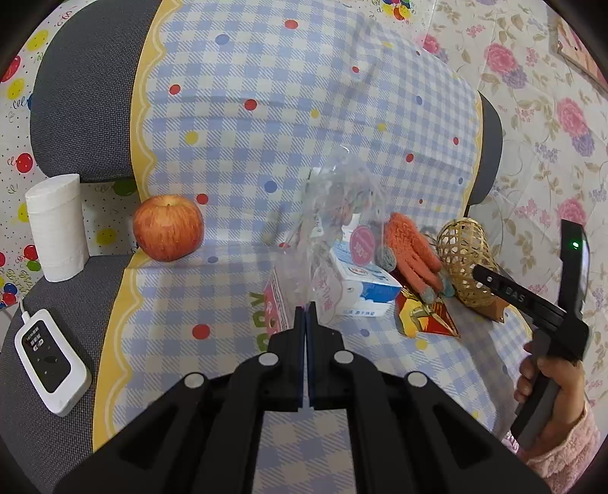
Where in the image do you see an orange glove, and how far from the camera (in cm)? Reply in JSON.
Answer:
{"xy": [414, 250], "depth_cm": 28.5}

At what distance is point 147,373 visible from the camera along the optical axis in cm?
13.2

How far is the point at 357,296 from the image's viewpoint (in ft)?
0.624

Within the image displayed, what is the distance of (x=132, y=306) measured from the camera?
17.2 centimetres

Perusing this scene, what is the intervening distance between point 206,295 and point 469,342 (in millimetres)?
295

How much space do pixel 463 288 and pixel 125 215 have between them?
574mm

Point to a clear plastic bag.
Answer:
[334, 212]

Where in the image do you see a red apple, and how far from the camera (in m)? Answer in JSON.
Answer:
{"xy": [167, 228], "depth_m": 0.199}

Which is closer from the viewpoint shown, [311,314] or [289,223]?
[311,314]

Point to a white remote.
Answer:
(49, 369)

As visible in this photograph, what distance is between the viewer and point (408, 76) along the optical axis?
24.1 centimetres

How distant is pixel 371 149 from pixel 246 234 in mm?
203

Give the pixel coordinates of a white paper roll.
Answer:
(57, 228)

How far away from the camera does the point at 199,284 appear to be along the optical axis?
0.695 ft

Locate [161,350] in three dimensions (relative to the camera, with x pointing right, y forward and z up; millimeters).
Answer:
(-113, 151, -75)

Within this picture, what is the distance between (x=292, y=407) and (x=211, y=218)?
256 millimetres

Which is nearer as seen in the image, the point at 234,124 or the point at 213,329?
the point at 213,329

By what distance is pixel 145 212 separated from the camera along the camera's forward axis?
192mm

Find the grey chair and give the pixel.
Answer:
(57, 303)

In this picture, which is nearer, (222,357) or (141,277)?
(222,357)

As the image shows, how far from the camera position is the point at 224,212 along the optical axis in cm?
27.3

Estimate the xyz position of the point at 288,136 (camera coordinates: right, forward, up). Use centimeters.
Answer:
(-1.6, 23.1, 13.0)

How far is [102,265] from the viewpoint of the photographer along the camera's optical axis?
0.637ft
